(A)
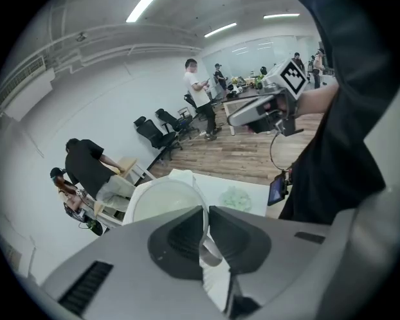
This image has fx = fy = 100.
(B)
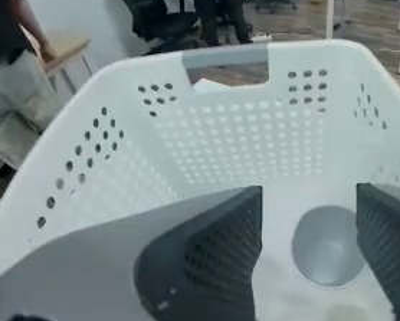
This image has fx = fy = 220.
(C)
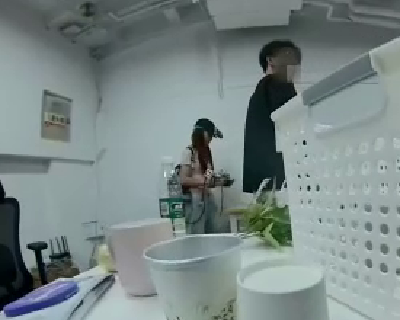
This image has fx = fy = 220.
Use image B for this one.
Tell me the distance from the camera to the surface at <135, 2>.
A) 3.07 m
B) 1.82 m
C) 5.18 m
B)
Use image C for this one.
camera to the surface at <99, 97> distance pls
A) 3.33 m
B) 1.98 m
A)
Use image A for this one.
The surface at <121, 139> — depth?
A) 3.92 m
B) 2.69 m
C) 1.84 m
C)
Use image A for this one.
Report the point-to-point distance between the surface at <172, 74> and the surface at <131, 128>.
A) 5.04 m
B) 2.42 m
B)
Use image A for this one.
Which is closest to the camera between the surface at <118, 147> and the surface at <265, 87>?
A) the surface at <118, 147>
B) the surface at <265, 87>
B)
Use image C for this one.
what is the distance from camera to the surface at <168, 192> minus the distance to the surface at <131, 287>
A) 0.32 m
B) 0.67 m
A)
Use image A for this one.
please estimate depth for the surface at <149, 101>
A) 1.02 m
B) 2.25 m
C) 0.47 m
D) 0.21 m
B)
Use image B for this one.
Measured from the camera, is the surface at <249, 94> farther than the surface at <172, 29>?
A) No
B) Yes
A)
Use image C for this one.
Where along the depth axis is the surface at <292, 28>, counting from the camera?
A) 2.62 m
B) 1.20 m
A)
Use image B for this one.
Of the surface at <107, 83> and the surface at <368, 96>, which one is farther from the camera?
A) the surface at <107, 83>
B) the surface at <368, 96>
A)
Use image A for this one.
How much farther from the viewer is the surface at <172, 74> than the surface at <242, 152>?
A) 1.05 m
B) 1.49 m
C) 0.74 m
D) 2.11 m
A)
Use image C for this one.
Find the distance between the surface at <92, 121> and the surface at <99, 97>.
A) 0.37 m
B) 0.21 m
A)
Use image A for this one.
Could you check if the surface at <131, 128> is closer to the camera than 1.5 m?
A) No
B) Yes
A)
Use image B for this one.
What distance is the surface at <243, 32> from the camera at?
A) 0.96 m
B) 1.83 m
B)
